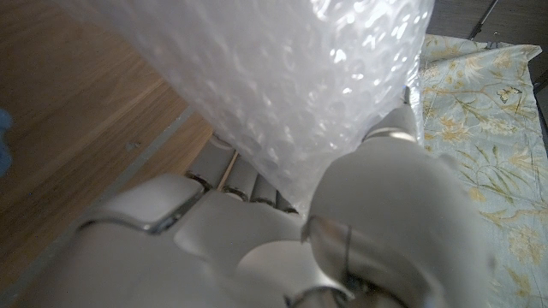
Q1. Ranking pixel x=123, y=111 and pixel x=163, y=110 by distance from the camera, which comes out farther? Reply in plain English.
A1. Pixel x=163, y=110, it's more distant.

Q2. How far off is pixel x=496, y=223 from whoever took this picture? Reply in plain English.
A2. Roughly 0.476 m.

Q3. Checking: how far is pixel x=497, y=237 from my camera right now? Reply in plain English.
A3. 0.462 m, roughly.

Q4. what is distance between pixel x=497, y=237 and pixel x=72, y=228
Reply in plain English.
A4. roughly 0.850 m

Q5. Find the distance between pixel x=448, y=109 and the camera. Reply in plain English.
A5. It's roughly 0.642 m from the lens.

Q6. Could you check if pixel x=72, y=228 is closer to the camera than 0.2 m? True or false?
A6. false

